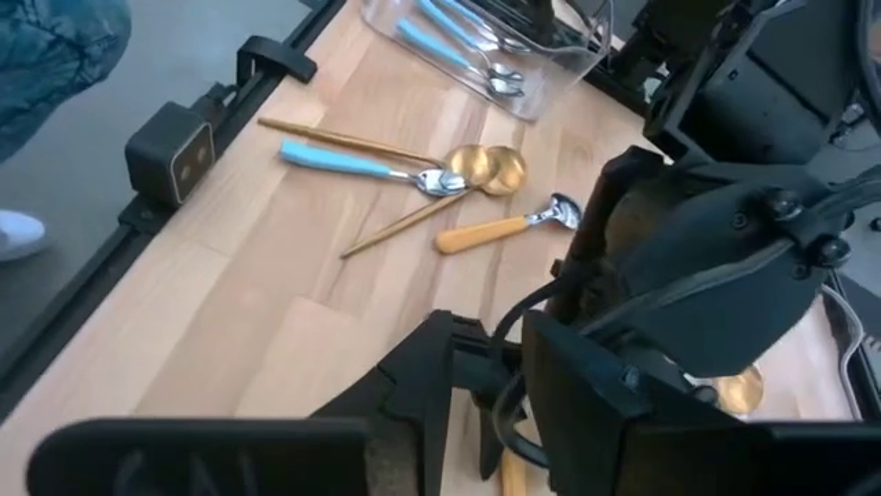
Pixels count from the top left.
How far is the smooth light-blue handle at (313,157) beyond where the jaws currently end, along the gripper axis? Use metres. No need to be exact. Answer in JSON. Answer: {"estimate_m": 0.25}
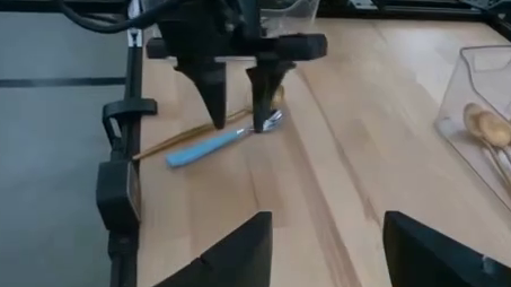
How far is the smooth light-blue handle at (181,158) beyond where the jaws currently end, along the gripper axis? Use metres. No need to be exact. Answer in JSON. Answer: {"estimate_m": 0.27}
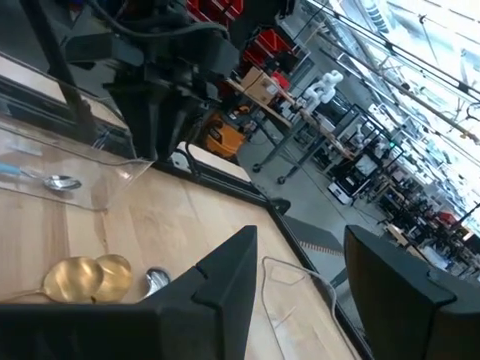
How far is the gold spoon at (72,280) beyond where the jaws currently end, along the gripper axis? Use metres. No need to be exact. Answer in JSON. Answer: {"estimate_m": 0.16}
